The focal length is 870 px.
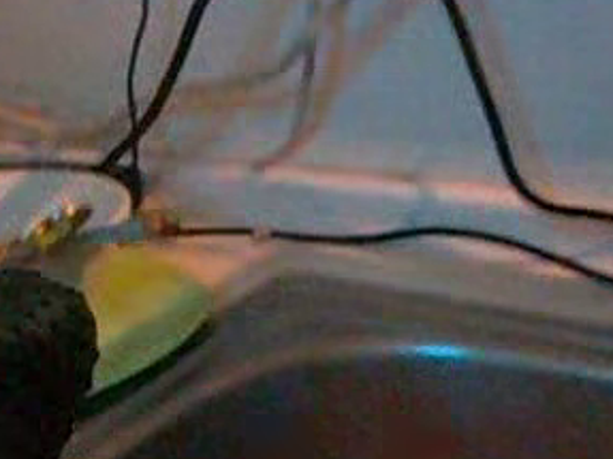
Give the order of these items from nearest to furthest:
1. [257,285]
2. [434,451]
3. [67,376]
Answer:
1. [67,376]
2. [434,451]
3. [257,285]

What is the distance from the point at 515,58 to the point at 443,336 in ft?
0.465

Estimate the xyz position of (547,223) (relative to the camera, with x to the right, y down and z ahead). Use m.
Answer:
(0.126, -0.003, 0.447)

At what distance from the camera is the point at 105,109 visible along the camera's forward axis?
575 millimetres

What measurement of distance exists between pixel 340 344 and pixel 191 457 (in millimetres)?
88

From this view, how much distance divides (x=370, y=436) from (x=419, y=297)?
7.7 cm

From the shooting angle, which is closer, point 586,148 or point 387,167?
point 586,148

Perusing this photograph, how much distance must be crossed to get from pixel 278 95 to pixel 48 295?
1.390 feet

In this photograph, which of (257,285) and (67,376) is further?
(257,285)

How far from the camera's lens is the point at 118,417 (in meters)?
0.356

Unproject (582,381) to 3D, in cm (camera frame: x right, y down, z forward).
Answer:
(12.0, 6.6, 36.9)

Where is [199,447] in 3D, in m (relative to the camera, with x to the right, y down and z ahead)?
(-0.045, 0.093, 0.368)

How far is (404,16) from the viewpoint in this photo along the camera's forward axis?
0.445 meters

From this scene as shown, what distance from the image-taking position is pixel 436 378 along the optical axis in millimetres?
397

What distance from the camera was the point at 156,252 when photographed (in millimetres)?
519

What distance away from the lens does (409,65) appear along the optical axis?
1.499 feet

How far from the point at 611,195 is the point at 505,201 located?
56mm

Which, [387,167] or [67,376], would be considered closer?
[67,376]

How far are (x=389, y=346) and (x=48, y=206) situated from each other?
192 mm

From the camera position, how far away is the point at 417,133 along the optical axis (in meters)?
0.474

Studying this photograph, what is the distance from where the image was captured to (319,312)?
1.422 ft

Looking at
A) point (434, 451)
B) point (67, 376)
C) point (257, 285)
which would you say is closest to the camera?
point (67, 376)

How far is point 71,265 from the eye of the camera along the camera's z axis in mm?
351
